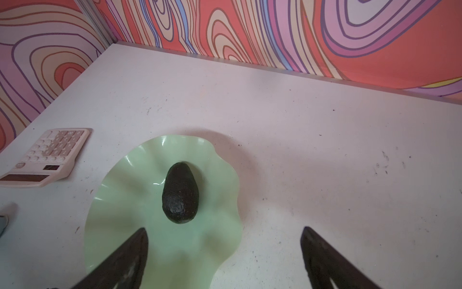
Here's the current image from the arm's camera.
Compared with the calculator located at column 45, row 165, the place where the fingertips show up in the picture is lower.
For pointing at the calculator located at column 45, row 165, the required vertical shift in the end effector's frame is down.
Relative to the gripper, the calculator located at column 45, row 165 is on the left.
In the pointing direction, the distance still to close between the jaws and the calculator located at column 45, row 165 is 22.6 cm.
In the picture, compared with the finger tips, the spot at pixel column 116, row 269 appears lower.
